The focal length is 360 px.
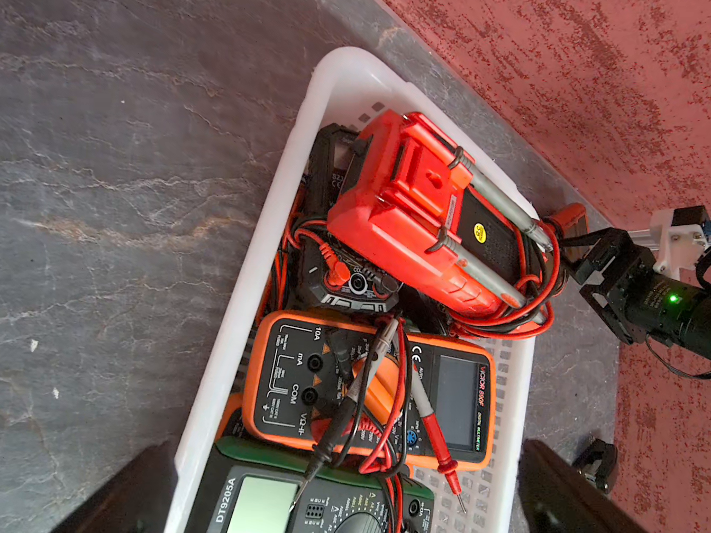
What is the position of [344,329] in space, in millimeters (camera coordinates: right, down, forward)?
(-7, 37, 230)

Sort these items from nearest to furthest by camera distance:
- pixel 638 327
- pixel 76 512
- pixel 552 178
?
1. pixel 76 512
2. pixel 638 327
3. pixel 552 178

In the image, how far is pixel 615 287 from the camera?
0.388 metres

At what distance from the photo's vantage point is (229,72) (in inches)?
10.68

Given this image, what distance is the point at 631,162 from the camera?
1.881 feet

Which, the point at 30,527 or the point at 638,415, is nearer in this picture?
the point at 30,527

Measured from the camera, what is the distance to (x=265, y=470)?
0.197 m

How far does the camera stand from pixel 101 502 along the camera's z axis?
2.80 inches

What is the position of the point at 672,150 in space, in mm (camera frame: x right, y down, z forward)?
(456, -157, 527)

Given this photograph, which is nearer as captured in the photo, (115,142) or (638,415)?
(115,142)

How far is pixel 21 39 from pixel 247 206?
0.513 ft

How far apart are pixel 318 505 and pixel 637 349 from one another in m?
0.804

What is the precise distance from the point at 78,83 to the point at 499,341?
0.366 m

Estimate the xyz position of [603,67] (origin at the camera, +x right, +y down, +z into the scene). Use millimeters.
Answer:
(288, -218, 421)

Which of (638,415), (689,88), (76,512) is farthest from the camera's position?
(638,415)

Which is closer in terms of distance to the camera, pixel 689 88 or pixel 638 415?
pixel 689 88

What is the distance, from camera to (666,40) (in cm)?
37.5

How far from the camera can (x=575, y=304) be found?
61.5 centimetres

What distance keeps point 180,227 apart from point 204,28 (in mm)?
142

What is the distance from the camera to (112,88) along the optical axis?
225 millimetres

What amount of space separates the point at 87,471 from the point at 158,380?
5.8cm

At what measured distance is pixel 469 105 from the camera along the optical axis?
45.4 centimetres

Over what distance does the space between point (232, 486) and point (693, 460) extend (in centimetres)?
82.6
